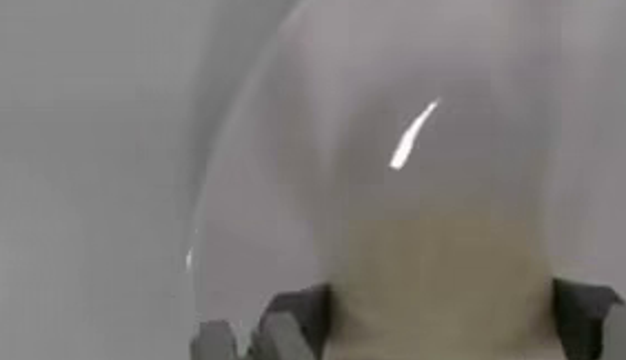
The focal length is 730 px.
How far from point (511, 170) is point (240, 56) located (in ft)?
0.328

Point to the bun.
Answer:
[445, 278]

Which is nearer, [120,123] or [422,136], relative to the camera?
[422,136]

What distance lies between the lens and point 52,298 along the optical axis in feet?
0.890

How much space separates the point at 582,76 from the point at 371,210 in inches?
3.27

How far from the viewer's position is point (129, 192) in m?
0.265

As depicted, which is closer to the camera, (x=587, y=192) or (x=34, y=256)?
(x=587, y=192)

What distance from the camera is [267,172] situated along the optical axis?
9.38 inches

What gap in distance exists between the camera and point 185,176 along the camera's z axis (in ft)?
0.859

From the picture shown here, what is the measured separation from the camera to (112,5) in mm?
261

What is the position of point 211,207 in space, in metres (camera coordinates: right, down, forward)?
(-0.031, 0.008, 0.237)

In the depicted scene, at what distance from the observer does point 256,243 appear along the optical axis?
9.55 inches

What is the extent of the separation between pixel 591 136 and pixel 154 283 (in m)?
0.158

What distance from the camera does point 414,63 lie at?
23.5 cm

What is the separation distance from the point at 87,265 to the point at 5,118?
58mm

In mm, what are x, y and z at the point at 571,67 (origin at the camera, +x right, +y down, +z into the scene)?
(86, -37, 232)

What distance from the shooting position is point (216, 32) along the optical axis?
0.841 ft
